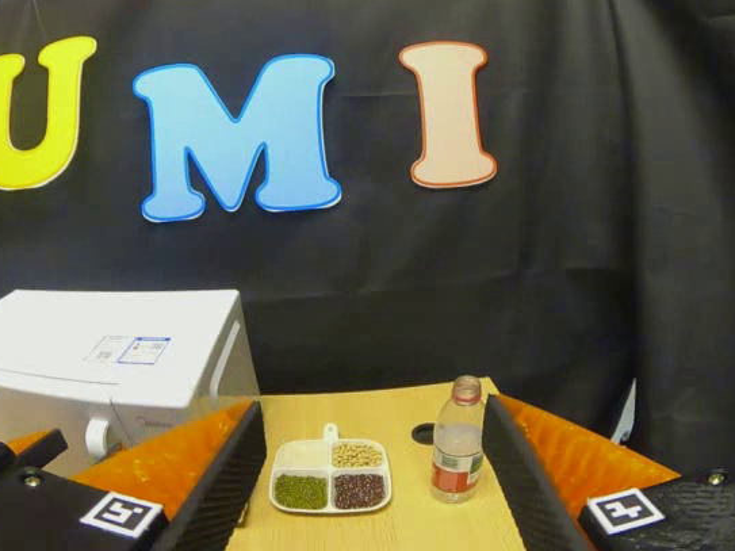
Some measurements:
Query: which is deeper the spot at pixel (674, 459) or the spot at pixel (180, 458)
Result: spot at pixel (674, 459)
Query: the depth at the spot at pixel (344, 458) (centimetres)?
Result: 57.2
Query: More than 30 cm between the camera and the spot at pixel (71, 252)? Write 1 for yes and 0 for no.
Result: 1
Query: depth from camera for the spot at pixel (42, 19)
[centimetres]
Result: 51.1
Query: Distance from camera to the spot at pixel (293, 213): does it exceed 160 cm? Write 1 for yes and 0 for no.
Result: 0
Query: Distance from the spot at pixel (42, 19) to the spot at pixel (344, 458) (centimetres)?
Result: 103.8
